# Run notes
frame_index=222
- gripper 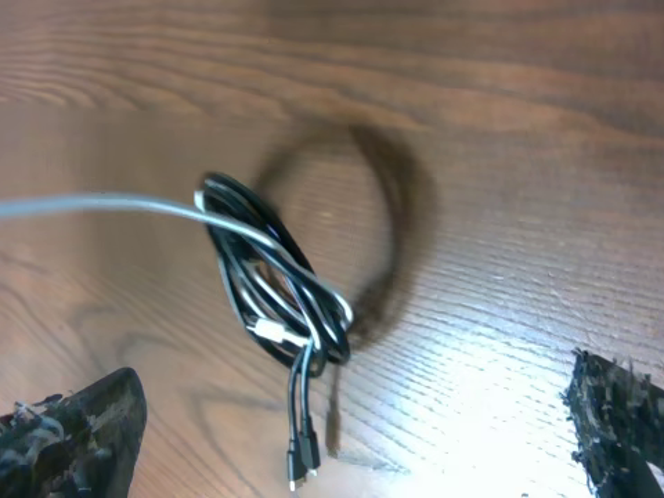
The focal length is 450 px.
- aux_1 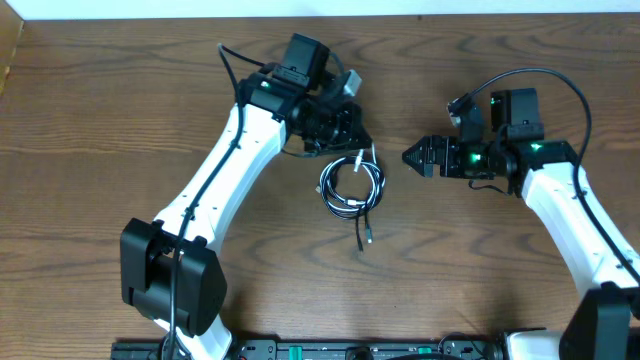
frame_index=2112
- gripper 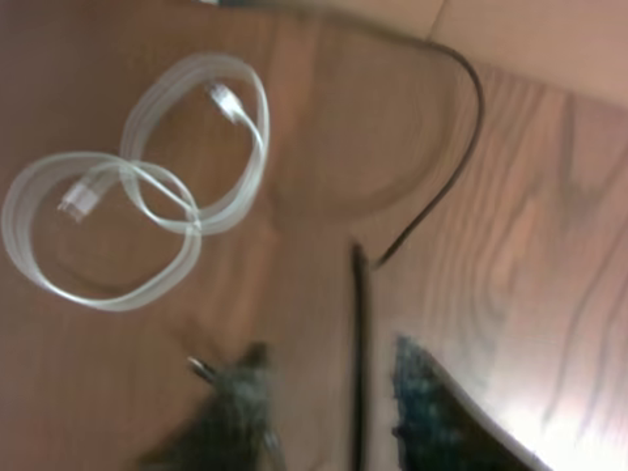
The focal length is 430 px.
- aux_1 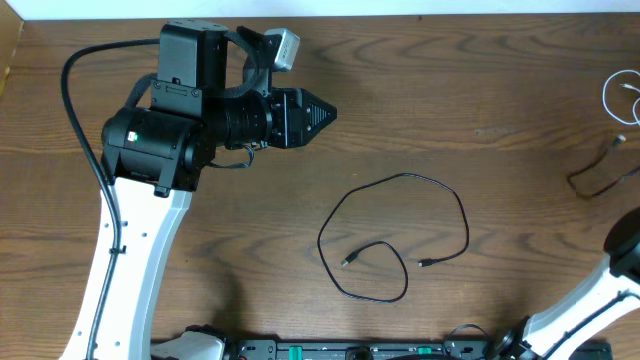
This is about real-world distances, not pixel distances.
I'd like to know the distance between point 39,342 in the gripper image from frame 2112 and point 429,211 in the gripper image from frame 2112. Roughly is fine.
320 millimeters
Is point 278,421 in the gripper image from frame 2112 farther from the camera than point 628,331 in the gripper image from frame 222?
yes
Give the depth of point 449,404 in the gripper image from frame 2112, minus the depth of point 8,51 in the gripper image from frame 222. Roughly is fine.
-481 millimeters
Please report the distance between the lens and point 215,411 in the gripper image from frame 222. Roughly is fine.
336 millimeters
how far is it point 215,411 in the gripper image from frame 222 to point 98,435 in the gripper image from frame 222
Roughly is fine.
271 millimeters
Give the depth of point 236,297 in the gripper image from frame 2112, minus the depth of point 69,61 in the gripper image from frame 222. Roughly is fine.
-124 millimeters
